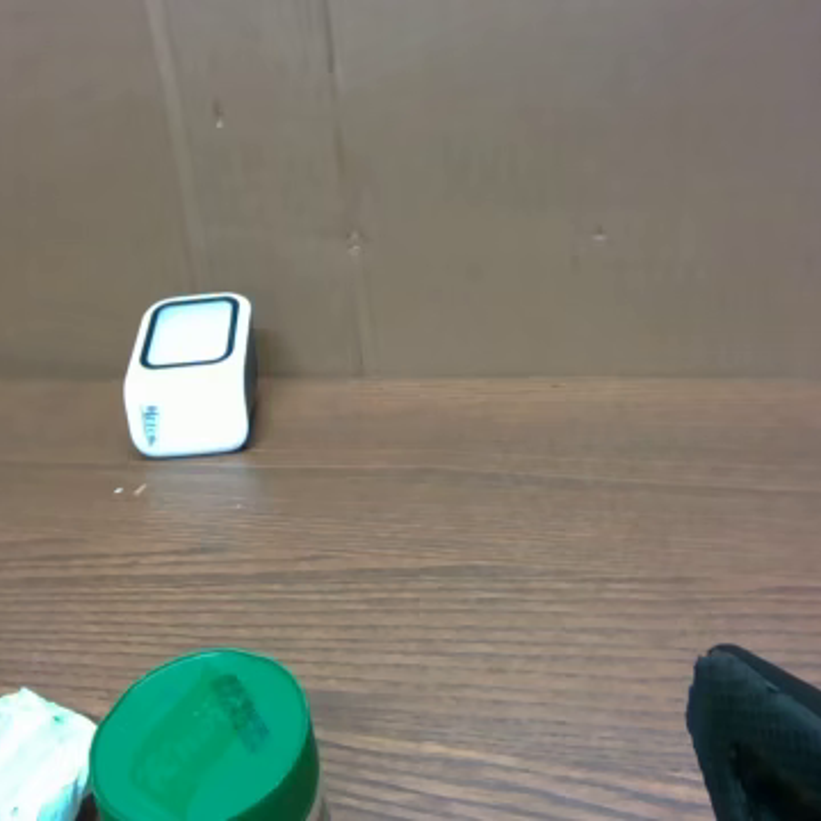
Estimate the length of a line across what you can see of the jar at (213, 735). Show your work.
Physical size ≈ 6.6 cm
Opposite edges: (94, 735), (313, 735)
Size in pixels = 313 − 94 = 219 px
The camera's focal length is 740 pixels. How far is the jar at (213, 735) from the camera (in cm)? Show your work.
Distance from the camera = focal length × physical size / size in pixels = 740 × 6.6 / 219 = 22.3 cm
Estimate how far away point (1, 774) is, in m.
0.279
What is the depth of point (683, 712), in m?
0.303
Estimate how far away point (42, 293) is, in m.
0.718
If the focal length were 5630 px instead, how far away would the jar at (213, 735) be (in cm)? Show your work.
Distance from the camera = focal length × physical size / size in pixels = 5630 × 6.6 / 219 = 169.7 cm
